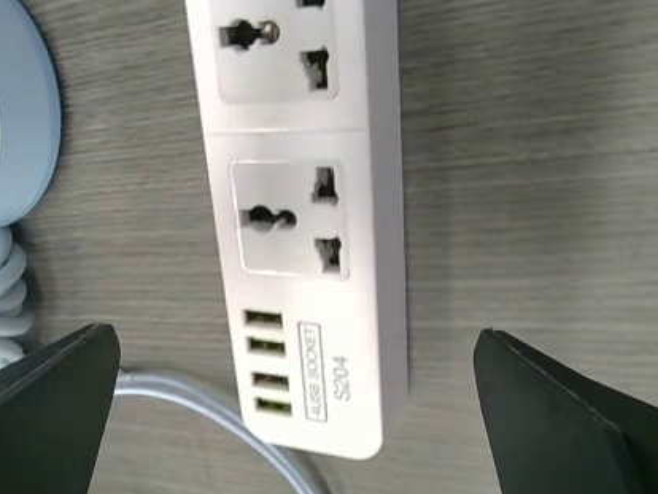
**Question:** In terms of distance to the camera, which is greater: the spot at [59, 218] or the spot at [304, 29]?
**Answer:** spot at [59, 218]

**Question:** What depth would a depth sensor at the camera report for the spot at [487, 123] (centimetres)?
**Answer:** 17.7

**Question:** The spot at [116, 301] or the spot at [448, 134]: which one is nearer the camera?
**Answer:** spot at [448, 134]

